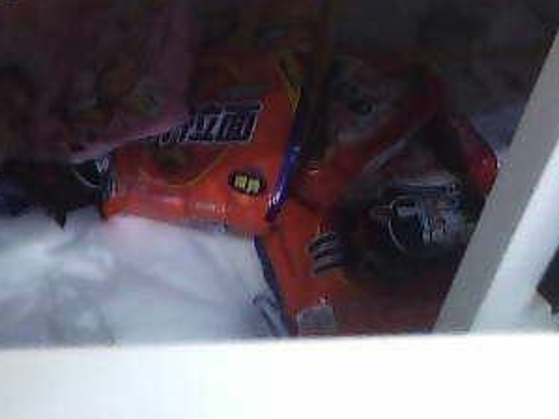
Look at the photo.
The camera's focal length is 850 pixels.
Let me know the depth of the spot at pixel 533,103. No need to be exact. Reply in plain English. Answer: About 294 millimeters.
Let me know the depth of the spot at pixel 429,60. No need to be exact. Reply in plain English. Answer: About 716 millimeters.
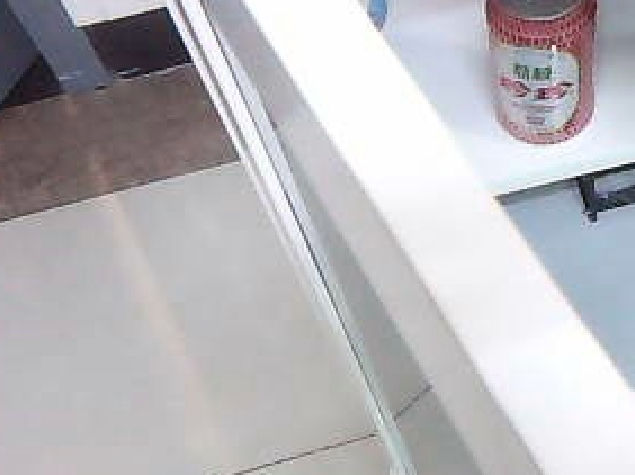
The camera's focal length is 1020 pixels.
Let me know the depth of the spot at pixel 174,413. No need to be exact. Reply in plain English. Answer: About 1211 millimeters.
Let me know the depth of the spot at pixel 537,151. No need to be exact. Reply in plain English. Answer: About 689 millimeters.
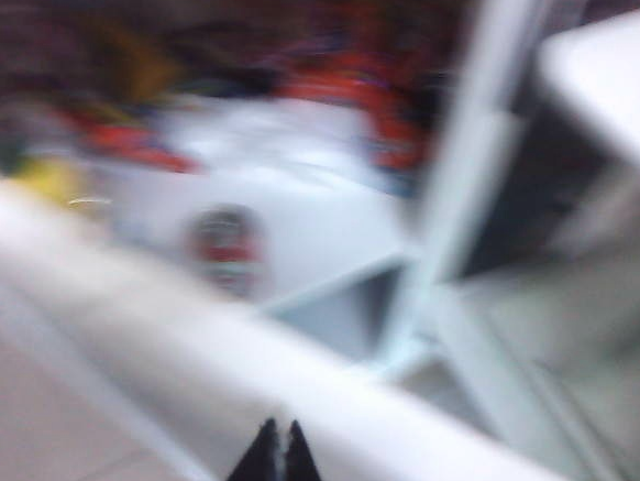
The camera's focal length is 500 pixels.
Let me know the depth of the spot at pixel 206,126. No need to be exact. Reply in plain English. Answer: About 720 millimeters.
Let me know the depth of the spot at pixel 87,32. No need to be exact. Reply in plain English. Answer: About 664 millimeters.
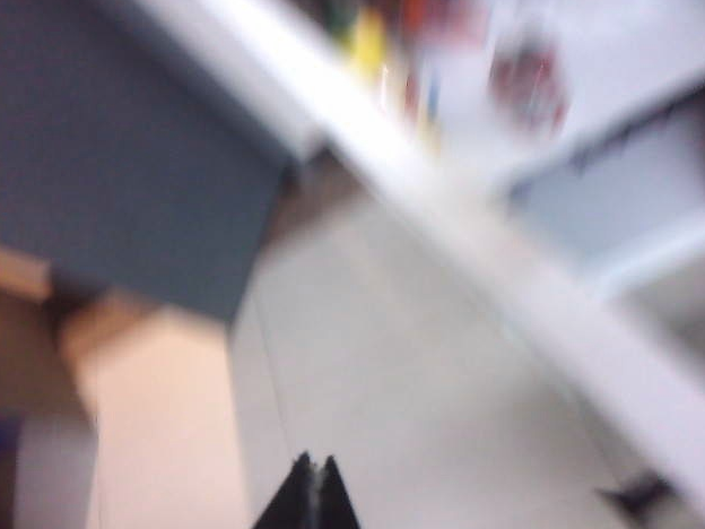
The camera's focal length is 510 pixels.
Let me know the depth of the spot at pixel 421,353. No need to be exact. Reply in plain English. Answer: About 1120 millimeters.
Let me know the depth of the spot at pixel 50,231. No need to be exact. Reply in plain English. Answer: About 946 millimeters.
